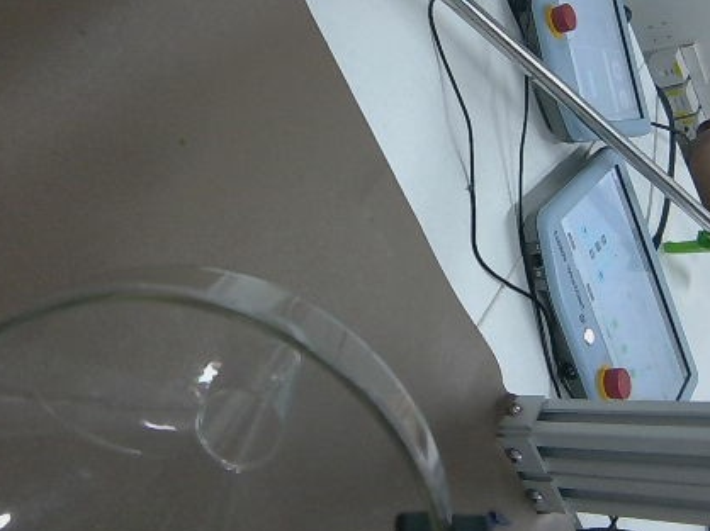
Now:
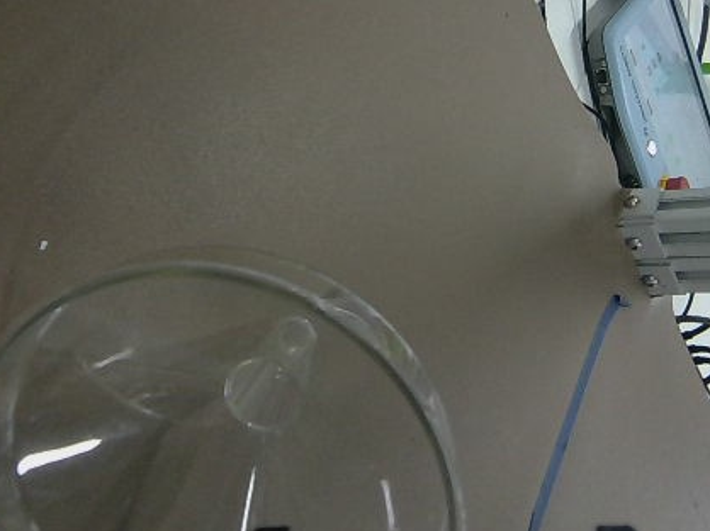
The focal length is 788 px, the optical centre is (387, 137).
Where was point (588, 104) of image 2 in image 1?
[521, 289]
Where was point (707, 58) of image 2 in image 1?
[669, 237]
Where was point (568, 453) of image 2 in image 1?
out of view
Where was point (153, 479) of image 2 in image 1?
out of view
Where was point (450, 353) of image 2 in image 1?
out of view
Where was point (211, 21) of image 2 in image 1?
out of view
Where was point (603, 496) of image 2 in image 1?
out of view
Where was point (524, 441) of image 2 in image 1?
out of view
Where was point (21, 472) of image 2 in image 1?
out of view
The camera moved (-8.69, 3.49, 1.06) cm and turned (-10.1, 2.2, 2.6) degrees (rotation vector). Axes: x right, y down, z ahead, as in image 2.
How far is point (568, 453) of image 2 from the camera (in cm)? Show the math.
In image 1: out of view, so can't triangulate
Depth ≈ 40.6 cm
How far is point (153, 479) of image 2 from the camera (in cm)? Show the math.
In image 1: out of view, so can't triangulate
Depth ≈ 21.1 cm
